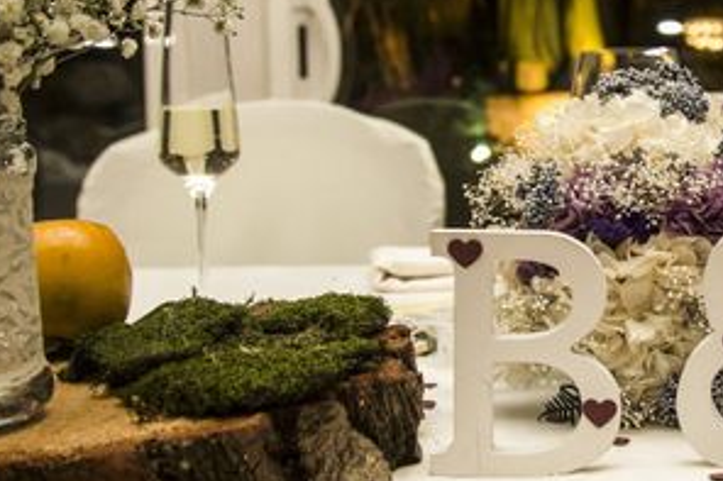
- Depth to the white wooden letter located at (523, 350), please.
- I'd estimate 107.7 centimetres.
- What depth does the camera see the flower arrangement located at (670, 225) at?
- Estimated at 114.7 centimetres.
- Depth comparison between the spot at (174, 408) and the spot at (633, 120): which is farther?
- Looks like the spot at (633, 120).
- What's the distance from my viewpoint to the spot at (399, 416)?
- Its depth is about 106.8 centimetres.
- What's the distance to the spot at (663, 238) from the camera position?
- I'd estimate 114.5 centimetres.
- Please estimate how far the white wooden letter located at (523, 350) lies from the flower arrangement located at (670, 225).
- About 11.7 centimetres, straight-line.
